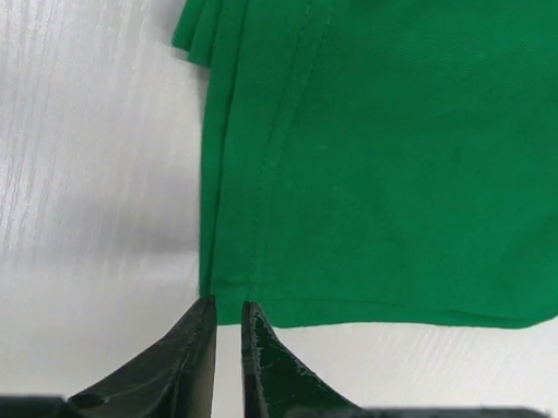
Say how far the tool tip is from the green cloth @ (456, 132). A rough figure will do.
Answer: Roughly 10cm.
